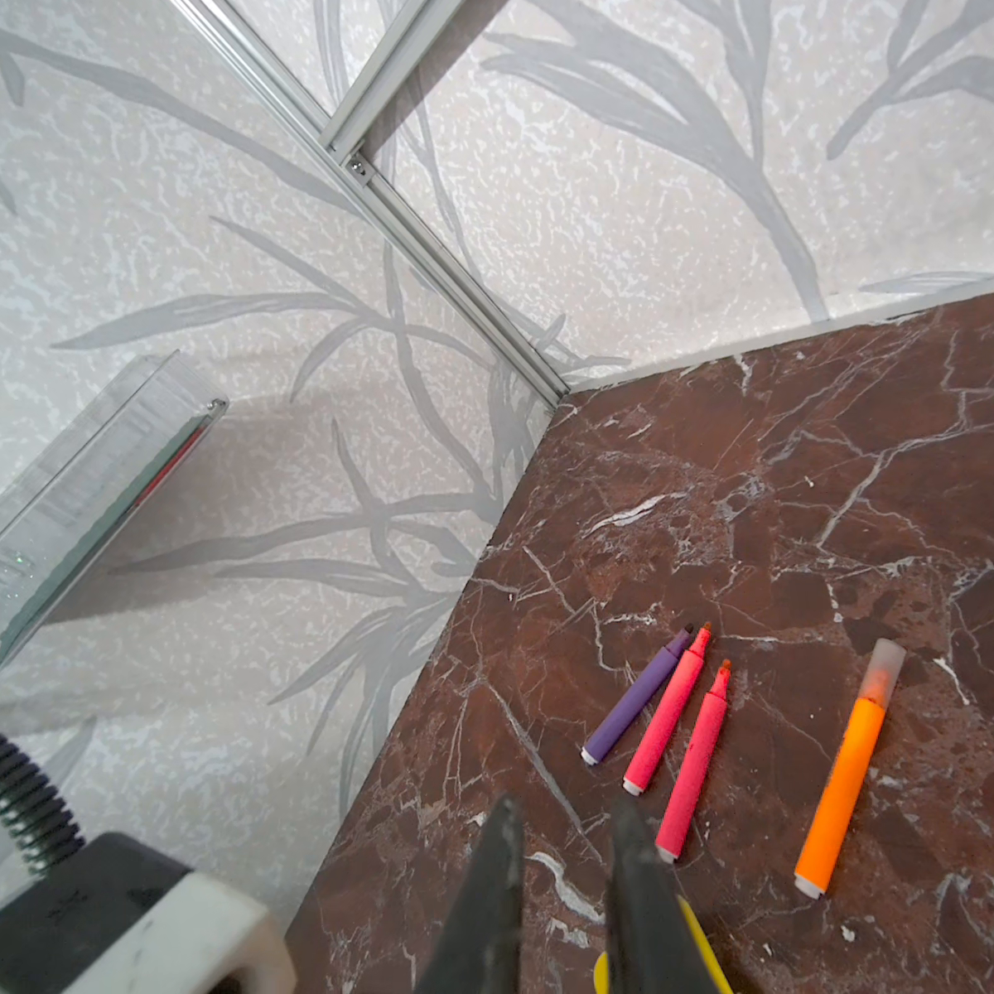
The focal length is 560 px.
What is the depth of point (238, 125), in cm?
59.1
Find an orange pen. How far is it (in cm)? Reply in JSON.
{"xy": [823, 843], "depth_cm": 28.8}
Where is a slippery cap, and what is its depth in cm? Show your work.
Location: (885, 668)
Endpoints: (872, 701), (892, 642)
Span in pixels = √((892 - 872)² + (701 - 642)²) = 62 px
Real span ≈ 3.4 cm
Depth = focal length × real span / span in pixels = 560 × 3.4 / 62 = 30.7 cm
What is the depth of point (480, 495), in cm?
77.5
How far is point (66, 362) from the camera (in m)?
0.506
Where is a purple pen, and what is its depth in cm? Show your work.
Location: (663, 664)
Endpoints: (586, 761), (692, 628)
Span in pixels = √((692 - 586)² + (761 - 628)²) = 170 px
Real span ≈ 12.1 cm
Depth = focal length × real span / span in pixels = 560 × 12.1 / 170 = 39.9 cm
